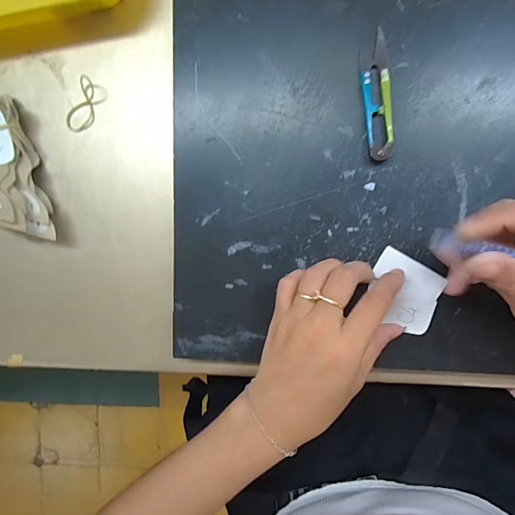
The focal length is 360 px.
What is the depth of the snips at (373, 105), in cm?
27.8
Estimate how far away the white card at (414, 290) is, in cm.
28.8
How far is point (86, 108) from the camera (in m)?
0.325
